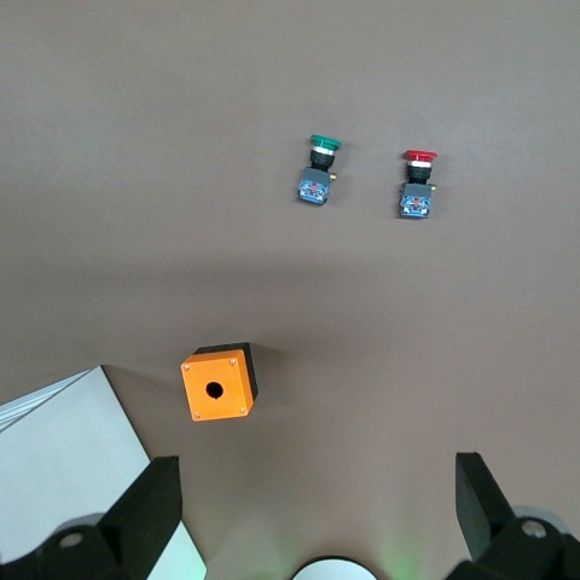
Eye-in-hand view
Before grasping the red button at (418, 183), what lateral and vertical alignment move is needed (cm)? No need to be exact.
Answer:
right: 10, up: 14
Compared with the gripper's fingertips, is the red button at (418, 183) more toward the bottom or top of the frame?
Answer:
top
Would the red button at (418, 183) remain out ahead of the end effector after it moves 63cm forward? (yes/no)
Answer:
no
